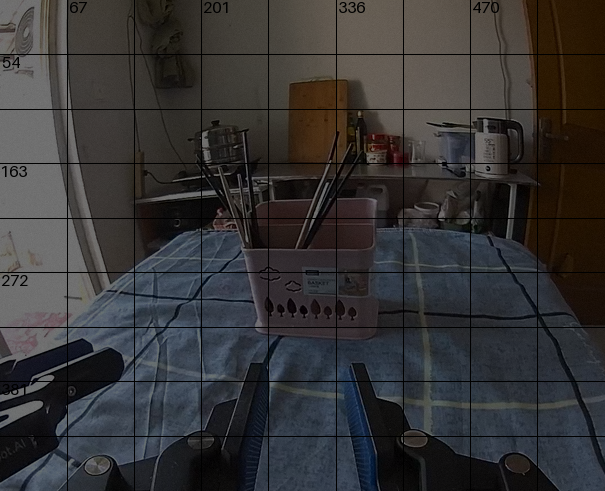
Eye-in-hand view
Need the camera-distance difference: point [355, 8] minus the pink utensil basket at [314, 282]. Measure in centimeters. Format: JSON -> {"estimate_cm": 109.2}
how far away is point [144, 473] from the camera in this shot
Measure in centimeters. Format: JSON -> {"estimate_cm": 6.5}
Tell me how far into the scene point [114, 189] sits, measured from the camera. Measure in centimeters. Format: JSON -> {"estimate_cm": 147.5}
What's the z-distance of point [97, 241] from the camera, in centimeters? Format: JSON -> {"estimate_cm": 140.9}
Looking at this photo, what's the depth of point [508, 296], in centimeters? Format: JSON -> {"estimate_cm": 42.1}
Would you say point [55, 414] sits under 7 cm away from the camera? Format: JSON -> {"estimate": false}
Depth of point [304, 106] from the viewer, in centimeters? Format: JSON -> {"estimate_cm": 168.0}
